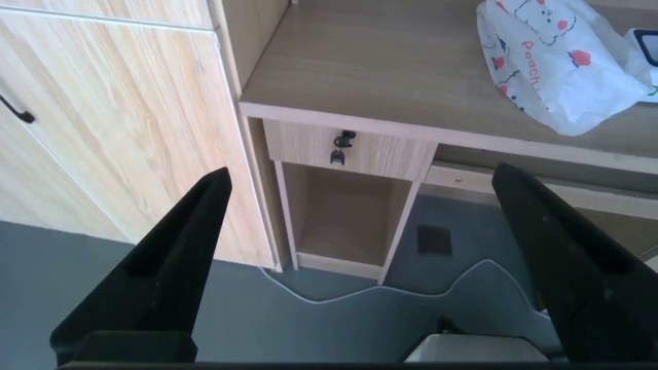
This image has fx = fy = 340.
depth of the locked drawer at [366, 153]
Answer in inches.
The locked drawer at [366, 153] sits about 23.6 inches away.
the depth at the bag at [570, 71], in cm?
The depth is 46.7 centimeters.
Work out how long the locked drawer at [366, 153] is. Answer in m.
0.294 meters, roughly.
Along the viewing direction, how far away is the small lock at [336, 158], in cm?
Its depth is about 59.2 centimeters.
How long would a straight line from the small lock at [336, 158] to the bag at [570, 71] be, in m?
Best guess: 0.362 meters.
